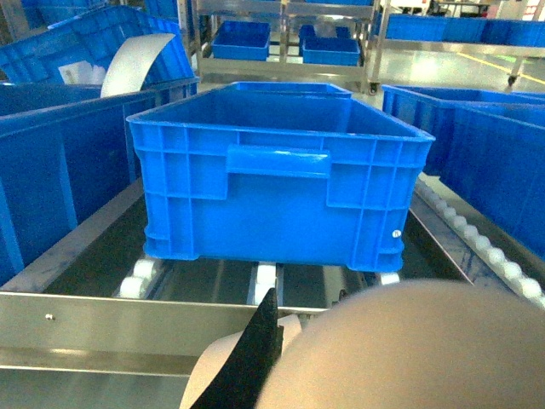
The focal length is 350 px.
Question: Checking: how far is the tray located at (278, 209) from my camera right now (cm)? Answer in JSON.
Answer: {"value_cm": 37.1}

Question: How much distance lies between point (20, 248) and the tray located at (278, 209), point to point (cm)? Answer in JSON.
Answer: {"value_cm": 27.3}

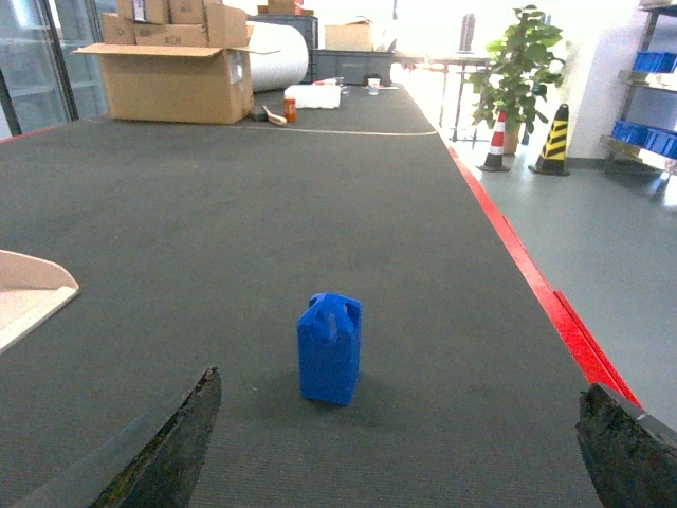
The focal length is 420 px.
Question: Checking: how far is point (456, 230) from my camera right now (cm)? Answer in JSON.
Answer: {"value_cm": 72.5}

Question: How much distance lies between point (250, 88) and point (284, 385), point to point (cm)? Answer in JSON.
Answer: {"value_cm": 150.4}

